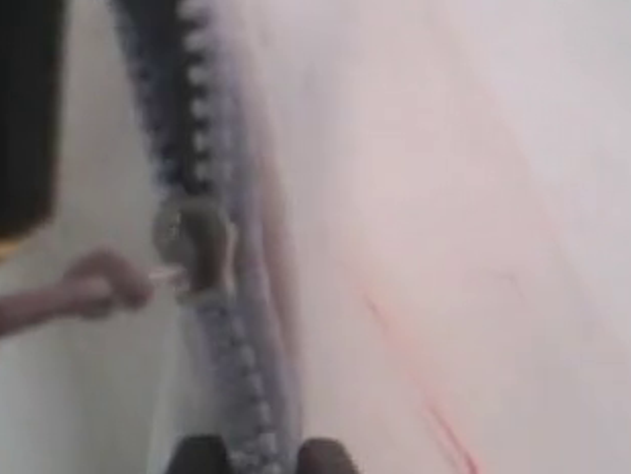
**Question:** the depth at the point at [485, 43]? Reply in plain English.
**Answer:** 29.7 cm from the camera.

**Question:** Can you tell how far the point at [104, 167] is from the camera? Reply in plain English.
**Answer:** Looks like 26.2 cm.

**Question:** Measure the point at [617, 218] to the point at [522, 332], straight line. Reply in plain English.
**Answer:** It's about 4.5 cm.

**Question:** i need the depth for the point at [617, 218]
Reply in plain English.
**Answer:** It's roughly 29.6 cm from the lens.

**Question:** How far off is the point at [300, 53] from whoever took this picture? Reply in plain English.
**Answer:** Somewhere near 28.3 cm.

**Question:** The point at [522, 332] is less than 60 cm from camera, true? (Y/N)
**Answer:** Y

